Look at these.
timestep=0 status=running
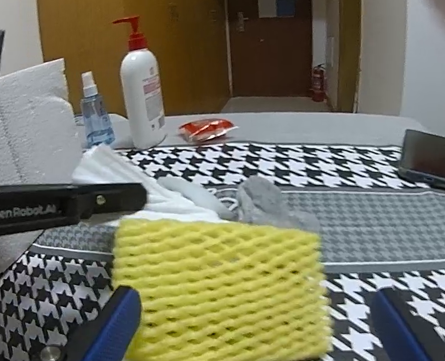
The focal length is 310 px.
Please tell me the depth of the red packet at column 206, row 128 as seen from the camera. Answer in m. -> In camera coordinates, the red packet at column 206, row 128 has a depth of 0.434 m.
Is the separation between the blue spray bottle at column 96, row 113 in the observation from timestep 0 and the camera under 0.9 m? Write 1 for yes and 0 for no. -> 1
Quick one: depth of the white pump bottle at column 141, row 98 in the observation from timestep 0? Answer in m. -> The white pump bottle at column 141, row 98 in the observation from timestep 0 sits 0.417 m from the camera.
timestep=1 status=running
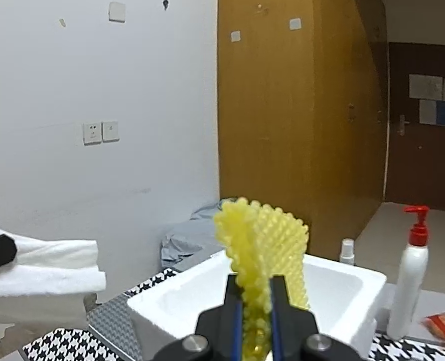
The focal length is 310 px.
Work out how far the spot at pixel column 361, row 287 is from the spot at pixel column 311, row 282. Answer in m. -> The direct distance between the spot at pixel column 361, row 287 and the spot at pixel column 311, row 282 works out to 0.060 m.
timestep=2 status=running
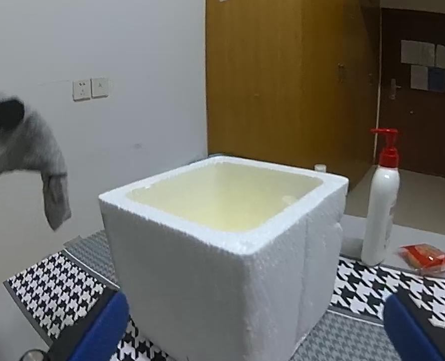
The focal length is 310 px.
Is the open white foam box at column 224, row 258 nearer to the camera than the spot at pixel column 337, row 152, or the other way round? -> Comparing the spot at pixel column 337, row 152 and the open white foam box at column 224, row 258, the smaller distance from the camera belongs to the open white foam box at column 224, row 258.
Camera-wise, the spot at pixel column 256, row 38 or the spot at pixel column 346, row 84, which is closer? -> The nearer to the camera, of the spot at pixel column 256, row 38 and the spot at pixel column 346, row 84, is the spot at pixel column 256, row 38.
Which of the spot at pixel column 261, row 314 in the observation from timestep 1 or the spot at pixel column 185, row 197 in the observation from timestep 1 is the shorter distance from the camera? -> Looking at the spot at pixel column 261, row 314 in the observation from timestep 1 and the spot at pixel column 185, row 197 in the observation from timestep 1, the camera sits closer to the spot at pixel column 261, row 314 in the observation from timestep 1.
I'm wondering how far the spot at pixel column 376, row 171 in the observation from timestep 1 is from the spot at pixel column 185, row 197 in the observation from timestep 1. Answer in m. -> The vector from the spot at pixel column 185, row 197 in the observation from timestep 1 to the spot at pixel column 376, row 171 in the observation from timestep 1 has a length of 2.200 m.
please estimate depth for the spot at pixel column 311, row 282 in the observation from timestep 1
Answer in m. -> From the lens, the spot at pixel column 311, row 282 in the observation from timestep 1 is about 0.294 m away.
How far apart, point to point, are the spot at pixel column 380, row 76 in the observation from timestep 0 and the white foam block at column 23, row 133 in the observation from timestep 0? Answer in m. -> Between the spot at pixel column 380, row 76 in the observation from timestep 0 and the white foam block at column 23, row 133 in the observation from timestep 0, the distance is 1.650 m.
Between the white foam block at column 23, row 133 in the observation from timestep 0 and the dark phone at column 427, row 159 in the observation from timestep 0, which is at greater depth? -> Of the pair the white foam block at column 23, row 133 in the observation from timestep 0 and the dark phone at column 427, row 159 in the observation from timestep 0, the one farther out is the dark phone.
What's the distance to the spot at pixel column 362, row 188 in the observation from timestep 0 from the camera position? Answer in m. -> The distance between the lens and the spot at pixel column 362, row 188 in the observation from timestep 0 is 0.297 m.
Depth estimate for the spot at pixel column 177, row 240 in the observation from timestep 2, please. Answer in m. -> The spot at pixel column 177, row 240 in the observation from timestep 2 has a depth from the camera of 0.199 m.
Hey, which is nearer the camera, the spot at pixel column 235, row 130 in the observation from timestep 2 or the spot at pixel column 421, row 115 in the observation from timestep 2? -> Comparing how far the spot at pixel column 235, row 130 in the observation from timestep 2 and the spot at pixel column 421, row 115 in the observation from timestep 2 are from the camera, the nearer is the spot at pixel column 235, row 130 in the observation from timestep 2.
